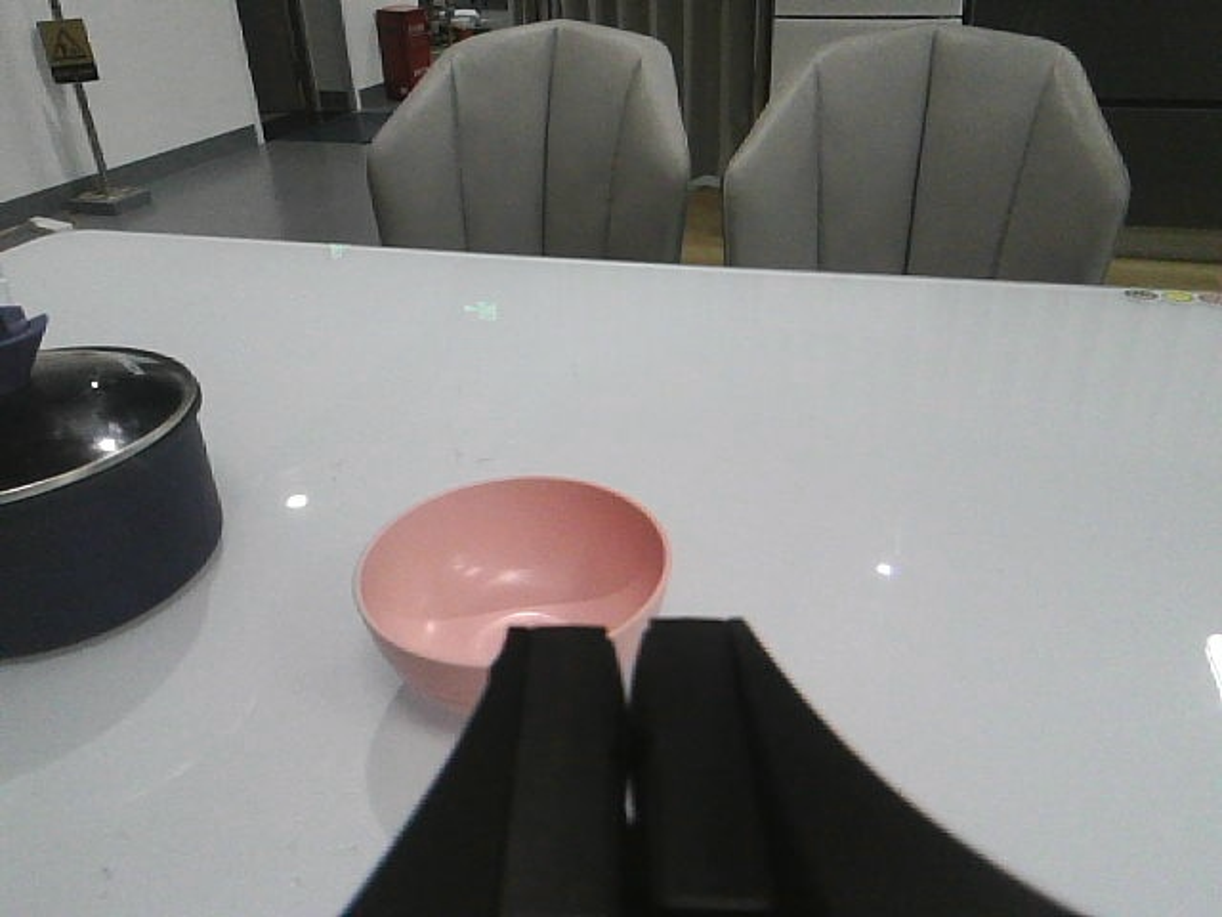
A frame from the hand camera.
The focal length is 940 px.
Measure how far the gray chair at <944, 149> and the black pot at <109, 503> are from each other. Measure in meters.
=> About 1.090 m.
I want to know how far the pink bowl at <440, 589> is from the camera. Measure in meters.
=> The pink bowl at <440, 589> sits about 0.430 m away.
